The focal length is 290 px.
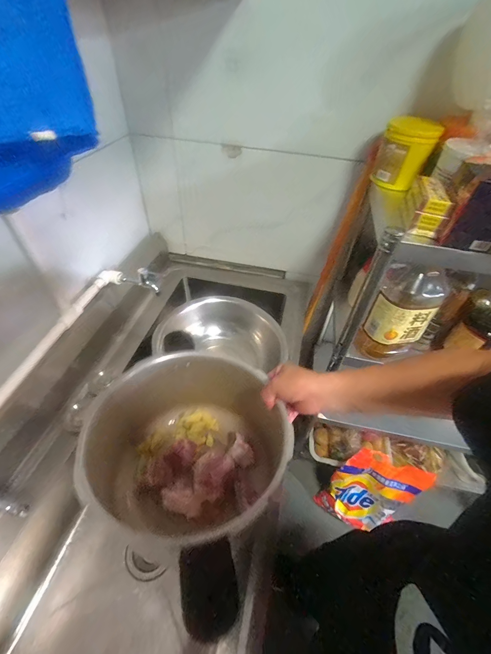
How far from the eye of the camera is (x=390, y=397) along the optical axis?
399mm

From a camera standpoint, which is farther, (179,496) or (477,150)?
(477,150)

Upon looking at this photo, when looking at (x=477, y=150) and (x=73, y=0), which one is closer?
(x=477, y=150)

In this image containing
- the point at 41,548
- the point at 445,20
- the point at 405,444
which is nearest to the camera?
the point at 445,20

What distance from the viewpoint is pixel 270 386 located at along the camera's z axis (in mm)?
464

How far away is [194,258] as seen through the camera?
3.879 ft

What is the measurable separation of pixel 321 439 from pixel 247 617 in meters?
0.860

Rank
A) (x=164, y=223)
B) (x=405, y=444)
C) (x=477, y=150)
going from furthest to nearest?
(x=405, y=444)
(x=164, y=223)
(x=477, y=150)

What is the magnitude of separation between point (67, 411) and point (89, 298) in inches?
11.97

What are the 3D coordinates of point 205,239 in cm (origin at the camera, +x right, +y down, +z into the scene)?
(-15.6, -34.0, 113.1)

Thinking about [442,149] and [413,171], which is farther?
[413,171]

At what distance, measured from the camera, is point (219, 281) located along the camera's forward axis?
114.7 cm

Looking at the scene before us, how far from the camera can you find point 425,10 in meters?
0.521

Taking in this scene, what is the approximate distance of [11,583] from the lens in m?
0.601

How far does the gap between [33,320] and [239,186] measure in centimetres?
70.2

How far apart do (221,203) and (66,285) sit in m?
0.568

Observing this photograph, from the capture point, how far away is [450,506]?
1292 millimetres

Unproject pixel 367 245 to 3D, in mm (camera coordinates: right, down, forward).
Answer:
(381, -254, 913)

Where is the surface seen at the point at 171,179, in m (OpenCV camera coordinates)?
(-0.251, -0.497, 0.983)

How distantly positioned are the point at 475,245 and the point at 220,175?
725mm

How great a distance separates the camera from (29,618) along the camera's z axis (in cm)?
59.8

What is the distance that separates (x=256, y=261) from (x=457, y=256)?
0.701 m

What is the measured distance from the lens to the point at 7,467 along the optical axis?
23.53 inches
